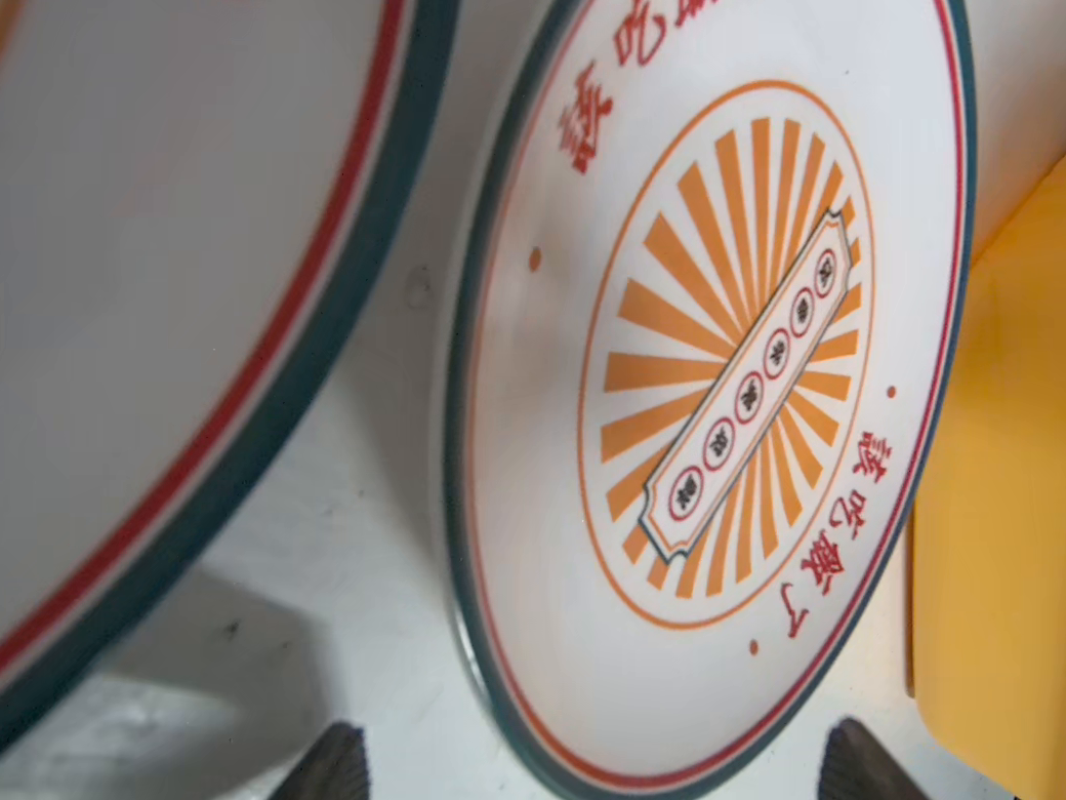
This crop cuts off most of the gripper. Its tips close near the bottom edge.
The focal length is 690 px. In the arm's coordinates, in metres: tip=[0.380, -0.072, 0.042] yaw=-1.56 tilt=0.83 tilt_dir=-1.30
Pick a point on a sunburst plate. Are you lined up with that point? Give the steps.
Sunburst plate: pixel (719, 354)
Where the gripper would land if lowered straight down: (516, 703)
Gap right in the image: about 0.063 m
Gap up in the image: about 0.036 m
Image right, in the arm's axes = (cos(yaw), sin(yaw)) = (cos(-1.56), sin(-1.56)) = (0.011, -1.000)
Image up, in the arm's axes = (-sin(yaw), cos(yaw)) = (1.000, 0.011)
Move = gap right * image right + gap up * image up = 0.063 * (0.011, -1.000) + 0.036 * (1.000, 0.011) = (0.037, -0.063) m
Goal = tip + move = (0.380, -0.072) + (0.037, -0.063) = (0.417, -0.135) m
Distance to move = sqrt(0.037^2 + (-0.063)^2) = 0.073 m
Lined up (within 0.02 m)? 0.073 >= 0.02, so no
